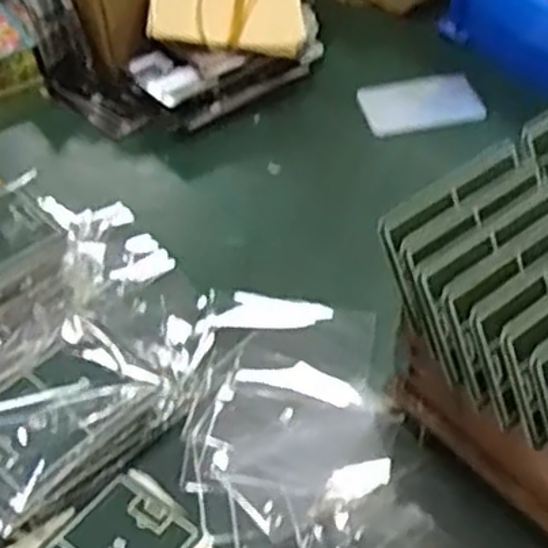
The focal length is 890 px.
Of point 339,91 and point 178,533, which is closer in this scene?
point 178,533

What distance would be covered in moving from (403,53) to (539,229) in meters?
0.32

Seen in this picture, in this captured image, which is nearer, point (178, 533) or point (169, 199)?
point (178, 533)

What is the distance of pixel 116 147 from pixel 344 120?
0.15 meters

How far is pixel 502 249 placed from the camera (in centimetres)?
35.2

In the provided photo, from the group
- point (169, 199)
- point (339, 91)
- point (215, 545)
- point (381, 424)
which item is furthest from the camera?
point (339, 91)

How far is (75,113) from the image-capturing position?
0.60 m

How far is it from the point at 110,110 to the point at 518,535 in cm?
37.9

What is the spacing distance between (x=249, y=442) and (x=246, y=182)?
18.7 cm

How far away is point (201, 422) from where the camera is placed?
42.8cm

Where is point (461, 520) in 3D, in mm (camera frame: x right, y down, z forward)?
(84, 110, 386)

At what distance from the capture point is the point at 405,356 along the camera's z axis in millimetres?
400

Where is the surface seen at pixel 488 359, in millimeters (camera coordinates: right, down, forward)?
(81, 32, 331)

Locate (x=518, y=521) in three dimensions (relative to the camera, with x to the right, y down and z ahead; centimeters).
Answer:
(11.0, 11.1, 38.6)

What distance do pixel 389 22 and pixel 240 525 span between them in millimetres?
414

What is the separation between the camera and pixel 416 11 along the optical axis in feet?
2.23

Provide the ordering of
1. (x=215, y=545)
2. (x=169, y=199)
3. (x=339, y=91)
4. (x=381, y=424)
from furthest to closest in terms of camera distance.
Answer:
1. (x=339, y=91)
2. (x=169, y=199)
3. (x=381, y=424)
4. (x=215, y=545)

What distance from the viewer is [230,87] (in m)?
0.58

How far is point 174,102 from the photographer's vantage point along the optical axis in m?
0.57

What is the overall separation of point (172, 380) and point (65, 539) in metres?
0.09

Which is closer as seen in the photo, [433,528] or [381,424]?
[433,528]

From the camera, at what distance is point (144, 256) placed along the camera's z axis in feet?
1.63

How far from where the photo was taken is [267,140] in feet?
1.88
